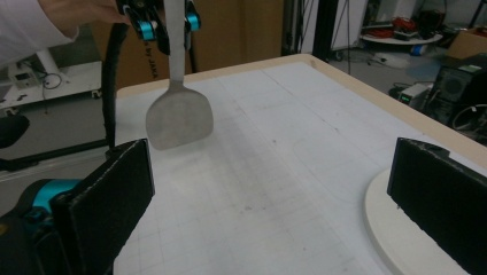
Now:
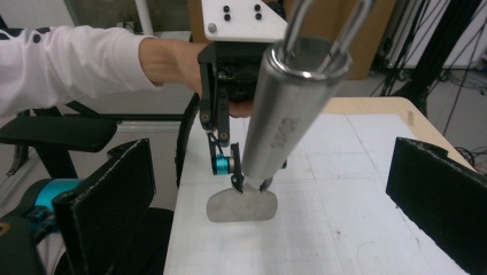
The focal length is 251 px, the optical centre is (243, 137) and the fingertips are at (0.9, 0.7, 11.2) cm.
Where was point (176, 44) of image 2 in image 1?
out of view
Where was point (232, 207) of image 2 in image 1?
[172, 127]
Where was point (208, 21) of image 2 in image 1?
out of view
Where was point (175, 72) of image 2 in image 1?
[82, 7]
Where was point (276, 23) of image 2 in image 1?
out of view
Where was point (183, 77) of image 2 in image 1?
[92, 10]
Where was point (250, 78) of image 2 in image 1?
out of view
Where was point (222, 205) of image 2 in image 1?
[161, 126]
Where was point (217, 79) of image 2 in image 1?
out of view
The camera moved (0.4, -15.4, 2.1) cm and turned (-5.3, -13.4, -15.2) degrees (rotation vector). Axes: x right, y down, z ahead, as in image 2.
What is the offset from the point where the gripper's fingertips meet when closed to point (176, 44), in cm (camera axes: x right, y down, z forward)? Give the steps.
Match in image 1: out of view, so can't triangulate
Estimated depth ≈ 30.2 cm
Right of the camera = (x − centre x) × depth / focal length = (176 − 243) × 30.2 / 251 = -8.1 cm
Down from the camera = (y − centre y) × depth / focal length = (44 − 137) × 30.2 / 251 = -11.2 cm
From the fingertips = (right, down, depth) − fingertips = (-8.1, -11.2, 30.2) − (0.9, 0.7, 11.2) = (-9.0, -11.9, 19.0) cm
Between the fingers? no
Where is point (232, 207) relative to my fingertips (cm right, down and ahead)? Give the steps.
Match in image 1: (172, 127)
Lens distortion: small
Corrected for the turn = (172, 127) rotated by (5.3, 13.4, 15.2) degrees = (239, 94)
Disparity in y = 94 − 207 = -113 px
Pixels from centre = 94 − 137 = -43 px
Depth = (focal length × move down − pixels from centre × move ahead) / disparity = (251 × (-15.4) − (-43) × 2.1) / (-113) = (-3865.4 − (-90.3)) / (-113) = -3775.1 / (-113) = 33.4 cm
Right of the camera ≈ -1.4 cm
Down from the camera ≈ 9.5 cm
From the fingertips = (right, down, depth) − fingertips = (-1.4, 9.5, 33.4) − (0.9, 0.7, 11.2) = (-2.3, 8.8, 22.2) cm
Between the fingers? no
